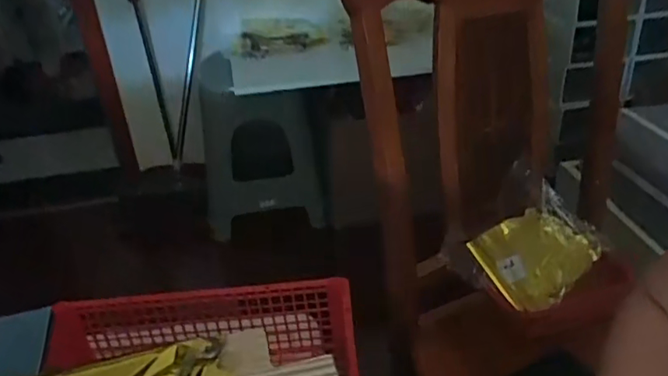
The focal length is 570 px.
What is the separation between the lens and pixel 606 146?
46.04 inches

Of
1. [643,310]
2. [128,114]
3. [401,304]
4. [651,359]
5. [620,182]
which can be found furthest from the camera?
[128,114]

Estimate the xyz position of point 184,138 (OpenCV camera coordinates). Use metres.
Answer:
(-0.555, -0.185, 2.138)

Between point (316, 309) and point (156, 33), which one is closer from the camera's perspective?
point (316, 309)

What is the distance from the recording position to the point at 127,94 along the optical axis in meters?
2.099

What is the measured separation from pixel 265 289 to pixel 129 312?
8.66 inches

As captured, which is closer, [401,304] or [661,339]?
[661,339]

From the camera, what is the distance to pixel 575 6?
7.922ft

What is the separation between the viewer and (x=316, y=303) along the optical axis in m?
0.900

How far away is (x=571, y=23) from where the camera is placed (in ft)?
7.903

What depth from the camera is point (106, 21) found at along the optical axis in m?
1.849

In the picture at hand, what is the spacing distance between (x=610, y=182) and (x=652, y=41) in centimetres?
107.9

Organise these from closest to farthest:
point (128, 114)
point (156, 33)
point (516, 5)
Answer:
point (516, 5) → point (156, 33) → point (128, 114)

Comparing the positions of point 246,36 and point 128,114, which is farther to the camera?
point 128,114

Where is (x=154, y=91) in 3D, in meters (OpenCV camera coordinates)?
(-0.637, -0.342, 2.043)

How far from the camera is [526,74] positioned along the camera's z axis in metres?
1.122

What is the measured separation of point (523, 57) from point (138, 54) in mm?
1348

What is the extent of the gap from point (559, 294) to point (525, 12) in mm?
460

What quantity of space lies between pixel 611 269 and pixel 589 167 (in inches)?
11.69

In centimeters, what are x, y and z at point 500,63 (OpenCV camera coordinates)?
(30.3, -22.6, 103.6)

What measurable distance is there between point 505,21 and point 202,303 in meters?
0.654

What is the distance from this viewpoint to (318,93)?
1761 mm

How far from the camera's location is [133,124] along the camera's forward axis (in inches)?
86.11
